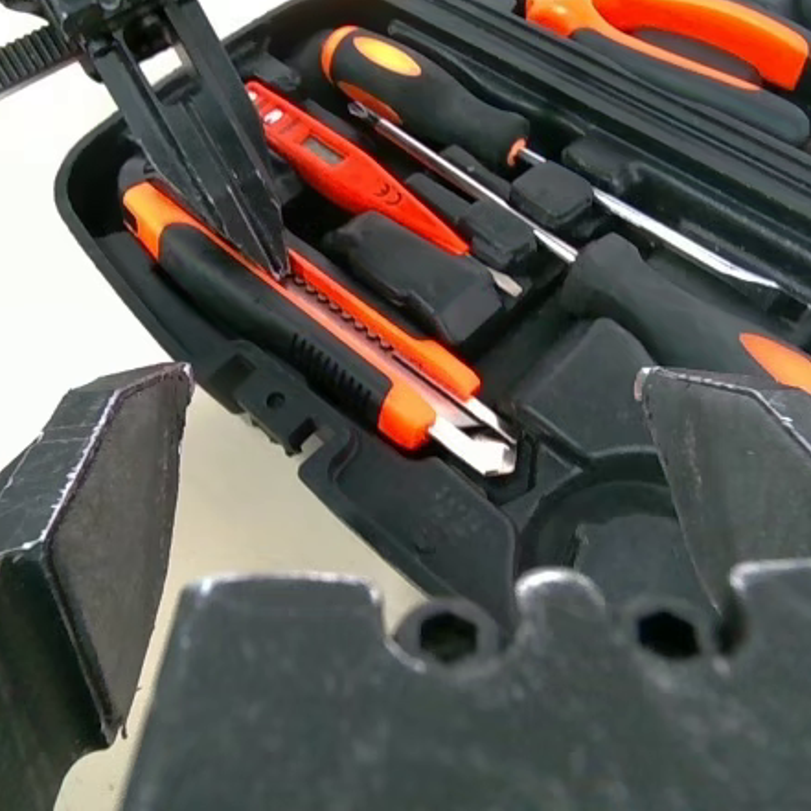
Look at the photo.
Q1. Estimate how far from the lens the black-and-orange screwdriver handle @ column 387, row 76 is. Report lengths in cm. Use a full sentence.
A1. In this image, the depth of the black-and-orange screwdriver handle @ column 387, row 76 is roughly 23.9 cm.

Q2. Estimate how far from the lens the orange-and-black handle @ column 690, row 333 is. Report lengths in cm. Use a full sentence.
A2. In this image, the depth of the orange-and-black handle @ column 690, row 333 is roughly 17.5 cm.

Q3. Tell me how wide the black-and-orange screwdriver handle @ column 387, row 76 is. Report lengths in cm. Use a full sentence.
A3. Side to side, the width of the black-and-orange screwdriver handle @ column 387, row 76 is about 2.3 cm.

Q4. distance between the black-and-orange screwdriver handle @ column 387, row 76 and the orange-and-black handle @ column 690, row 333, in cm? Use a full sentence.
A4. The orange-and-black handle @ column 690, row 333 lies at a distance from the black-and-orange screwdriver handle @ column 387, row 76 of about 13.0 cm.

